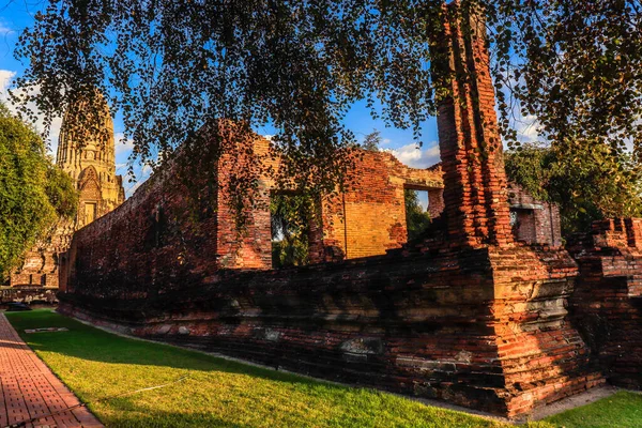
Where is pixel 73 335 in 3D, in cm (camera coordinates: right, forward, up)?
(-688, 1316, -337)

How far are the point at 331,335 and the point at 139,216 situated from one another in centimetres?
1012

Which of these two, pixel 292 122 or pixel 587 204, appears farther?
pixel 587 204

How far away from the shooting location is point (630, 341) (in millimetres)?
5668

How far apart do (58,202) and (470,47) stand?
1121 inches

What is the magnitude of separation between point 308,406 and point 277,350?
265 cm

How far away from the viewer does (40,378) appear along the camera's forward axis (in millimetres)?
7090

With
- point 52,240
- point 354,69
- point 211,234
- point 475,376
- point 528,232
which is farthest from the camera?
point 52,240

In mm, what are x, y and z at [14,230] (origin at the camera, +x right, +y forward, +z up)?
(-9693, 14984, -524)

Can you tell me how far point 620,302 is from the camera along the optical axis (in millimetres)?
5738

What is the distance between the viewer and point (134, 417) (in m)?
4.74

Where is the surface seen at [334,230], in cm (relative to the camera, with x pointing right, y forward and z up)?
(37, 1307, -46)

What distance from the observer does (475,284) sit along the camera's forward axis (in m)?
5.12

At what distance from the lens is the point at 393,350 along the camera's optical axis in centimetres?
589

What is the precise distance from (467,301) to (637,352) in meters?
2.24

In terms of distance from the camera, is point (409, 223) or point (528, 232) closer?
point (528, 232)

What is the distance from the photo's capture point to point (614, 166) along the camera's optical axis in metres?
3.66

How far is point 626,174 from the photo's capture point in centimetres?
355

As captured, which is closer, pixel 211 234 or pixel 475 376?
pixel 475 376

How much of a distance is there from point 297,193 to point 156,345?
241 inches

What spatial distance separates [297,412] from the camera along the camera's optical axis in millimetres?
4922

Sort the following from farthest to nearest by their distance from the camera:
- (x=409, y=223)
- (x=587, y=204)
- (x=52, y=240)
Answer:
1. (x=52, y=240)
2. (x=409, y=223)
3. (x=587, y=204)

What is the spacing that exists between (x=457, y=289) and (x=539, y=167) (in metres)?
16.0
